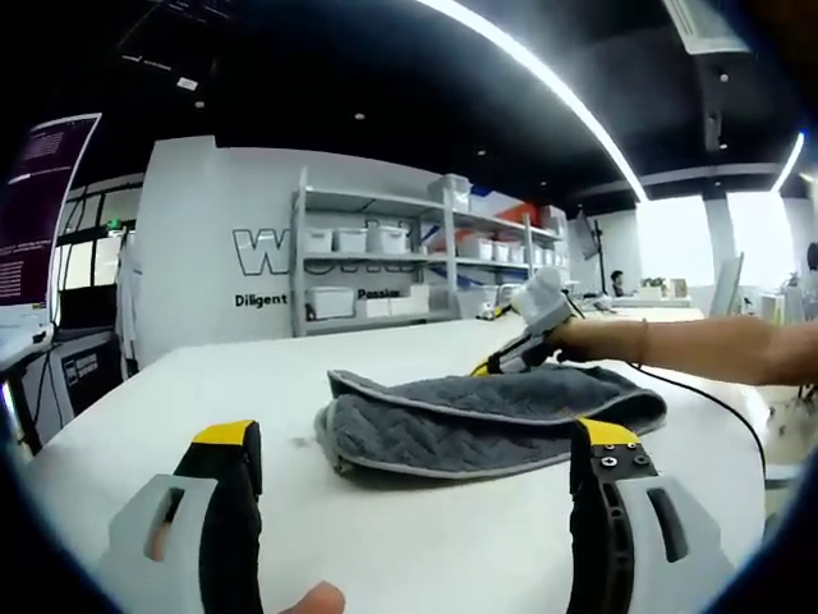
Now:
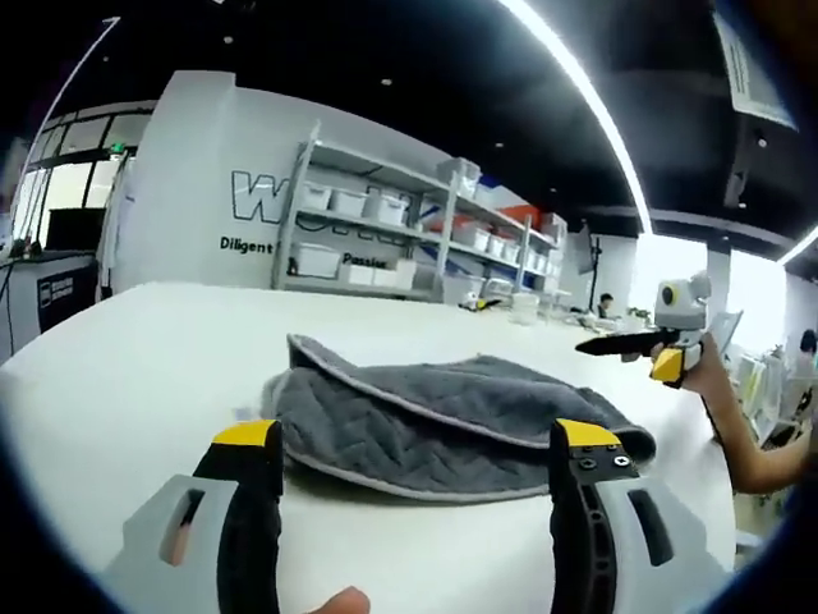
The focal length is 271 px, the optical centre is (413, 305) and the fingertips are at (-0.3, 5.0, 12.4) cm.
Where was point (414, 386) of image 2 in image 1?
[439, 392]
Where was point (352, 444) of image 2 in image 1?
[396, 444]
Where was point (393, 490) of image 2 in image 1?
[432, 474]
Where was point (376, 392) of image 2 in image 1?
[406, 401]
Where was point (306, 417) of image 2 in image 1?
[357, 429]
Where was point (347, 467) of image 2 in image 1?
[393, 461]
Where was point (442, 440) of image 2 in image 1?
[468, 430]
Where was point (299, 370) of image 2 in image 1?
[343, 396]
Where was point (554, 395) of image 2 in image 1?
[565, 378]
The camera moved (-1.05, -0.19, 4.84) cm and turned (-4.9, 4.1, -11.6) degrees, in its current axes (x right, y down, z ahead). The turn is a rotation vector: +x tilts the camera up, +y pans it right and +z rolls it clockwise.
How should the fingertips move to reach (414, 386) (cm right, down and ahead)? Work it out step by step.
In image 1: (439, 392)
Lens distortion: small
Without the rotation = (439, 392) rotated by (4.9, -4.1, 11.6) degrees = (404, 368)
Parallax in y = 368 - 386 = -18 px
Pixels from centre = 368 - 305 = 63 px
Depth = (focal length × move down - pixels from centre × move ahead) / parallax = (271 × (-0.19) - 63 × 4.84) / (-18) = (-51.49 - 304.92) / (-18) = -356.41 / (-18) = 19.8 cm
Right of the camera ≈ 0.1 cm
Down from the camera ≈ 6.1 cm
From the fingertips = (right, down, depth) - fingertips = (0.1, 6.1, 19.8) - (-0.3, 5.0, 12.4) = (0.4, 1.1, 7.4) cm
Would closing now pinch that exact spot? no
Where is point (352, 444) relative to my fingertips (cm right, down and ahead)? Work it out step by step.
In image 1: (396, 444)
Lens distortion: significant, but it mostly cancels in the depth
Without the rotation = (396, 444) rotated by (4.9, -4.1, 11.6) degrees = (353, 409)
Parallax in y = 409 - 444 = -35 px
Pixels from centre = 409 - 305 = 104 px
Depth = (focal length × move down - pixels from centre × move ahead) / parallax = (271 × (-0.19) - 104 × 4.84) / (-35) = (-51.49 - 503.36) / (-35) = -554.85 / (-35) = 15.9 cm
Right of the camera ≈ -4.1 cm
Down from the camera ≈ 9.2 cm
From the fingertips = (right, down, depth) - fingertips = (-4.1, 9.2, 15.9) - (-0.3, 5.0, 12.4) = (-3.8, 4.2, 3.5) cm
Would closing now pinch that exact spot? no
